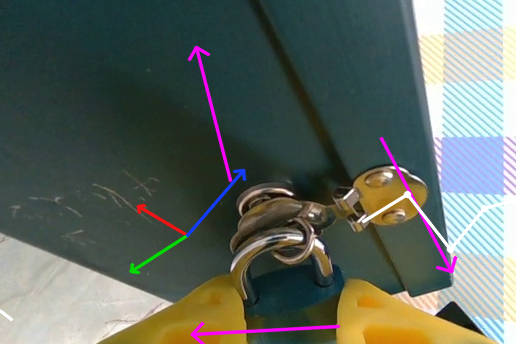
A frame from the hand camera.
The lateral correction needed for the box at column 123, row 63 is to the left.
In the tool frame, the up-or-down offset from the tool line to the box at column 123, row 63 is 0.06 metres up.
